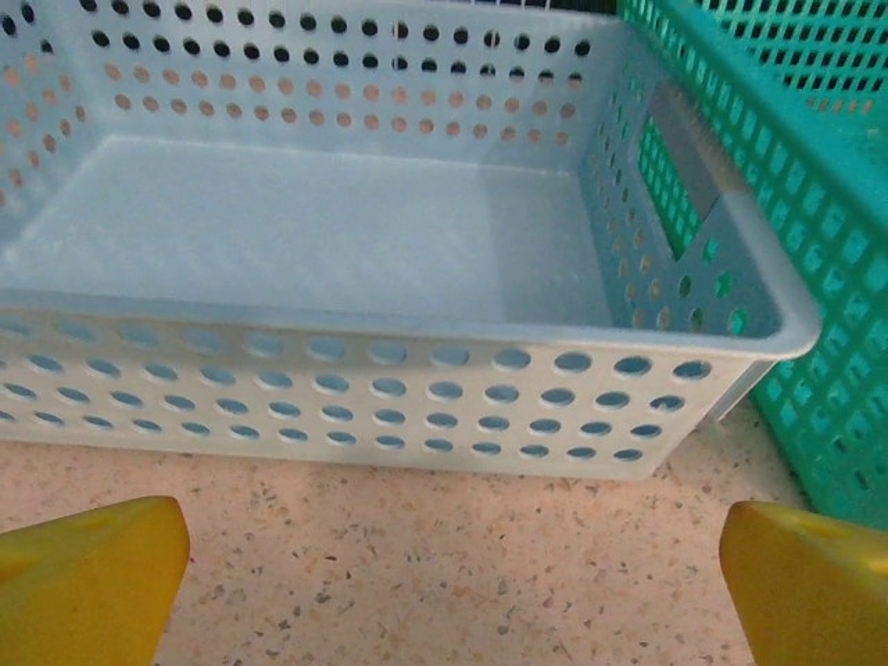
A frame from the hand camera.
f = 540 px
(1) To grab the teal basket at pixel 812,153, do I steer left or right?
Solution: The lateral correction needed for the teal basket at pixel 812,153 is to the right.
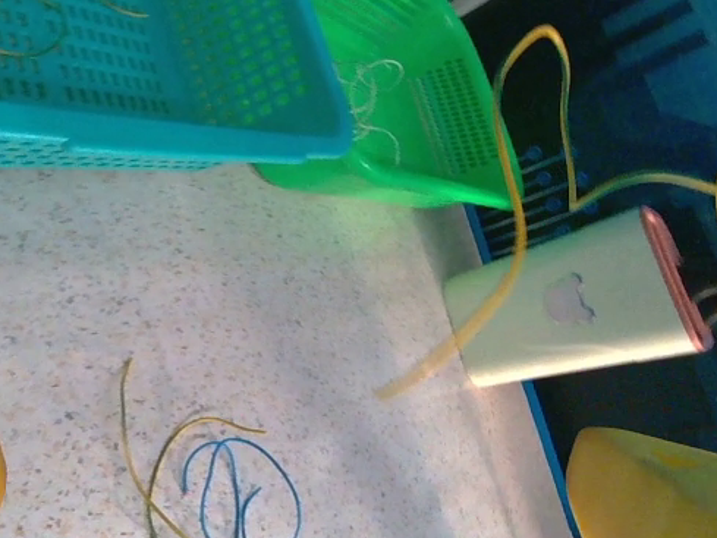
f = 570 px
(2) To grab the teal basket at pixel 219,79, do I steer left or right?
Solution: The lateral correction needed for the teal basket at pixel 219,79 is to the left.
